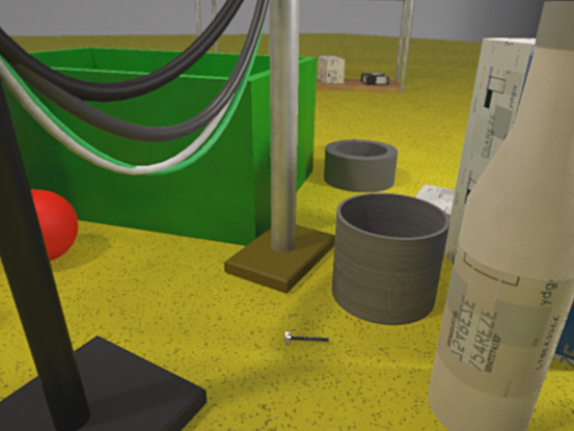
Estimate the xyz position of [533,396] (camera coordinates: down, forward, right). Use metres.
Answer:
(0.099, 0.230, 0.135)

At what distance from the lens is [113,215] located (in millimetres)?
494

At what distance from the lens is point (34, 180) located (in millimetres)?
507

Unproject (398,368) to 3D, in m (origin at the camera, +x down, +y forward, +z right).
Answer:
(0.108, 0.299, 0.079)

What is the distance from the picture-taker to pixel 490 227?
0.655 feet

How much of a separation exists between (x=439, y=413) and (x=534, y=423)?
0.059 metres

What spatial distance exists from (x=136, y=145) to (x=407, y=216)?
281 millimetres

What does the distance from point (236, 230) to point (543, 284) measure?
311mm

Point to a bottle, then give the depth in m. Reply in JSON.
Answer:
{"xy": [525, 235], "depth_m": 0.189}

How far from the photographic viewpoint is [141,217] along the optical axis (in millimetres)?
483

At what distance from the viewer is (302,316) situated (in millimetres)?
352

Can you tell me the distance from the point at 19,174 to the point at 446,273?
0.359 metres

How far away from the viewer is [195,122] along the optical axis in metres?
0.274

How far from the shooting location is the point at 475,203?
0.209 metres

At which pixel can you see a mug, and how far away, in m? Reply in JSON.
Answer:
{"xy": [388, 264], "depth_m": 0.318}

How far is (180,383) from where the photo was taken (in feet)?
0.881
